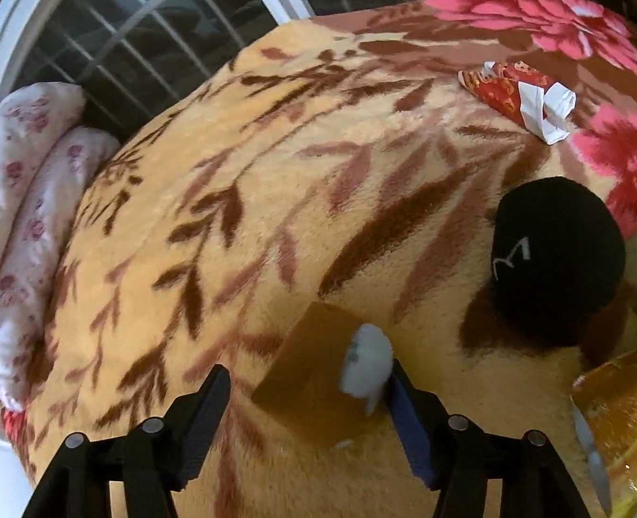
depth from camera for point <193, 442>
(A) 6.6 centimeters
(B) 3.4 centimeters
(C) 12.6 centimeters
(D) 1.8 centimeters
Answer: A
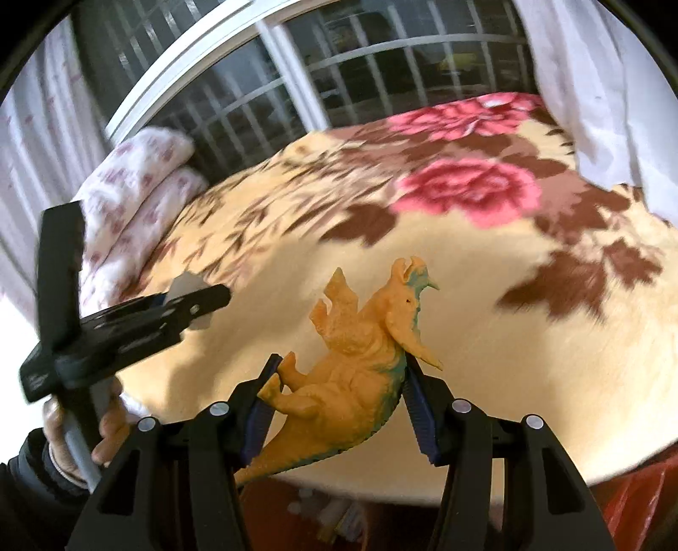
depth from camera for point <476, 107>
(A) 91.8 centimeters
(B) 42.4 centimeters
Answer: B
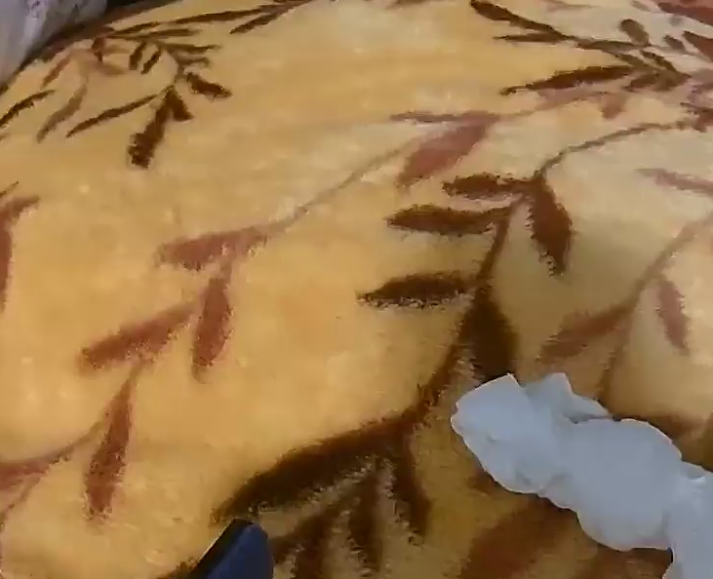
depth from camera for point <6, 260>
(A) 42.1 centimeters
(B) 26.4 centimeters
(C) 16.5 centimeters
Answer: B
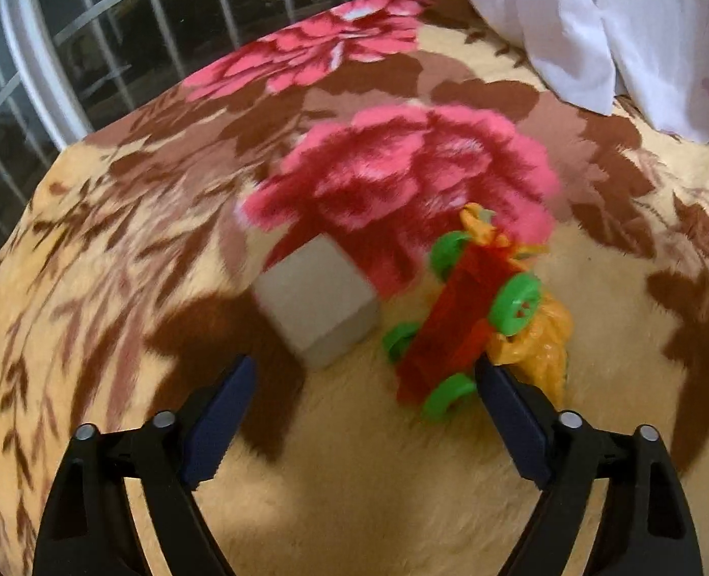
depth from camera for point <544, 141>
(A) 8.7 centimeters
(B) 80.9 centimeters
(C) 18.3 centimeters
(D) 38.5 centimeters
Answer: C
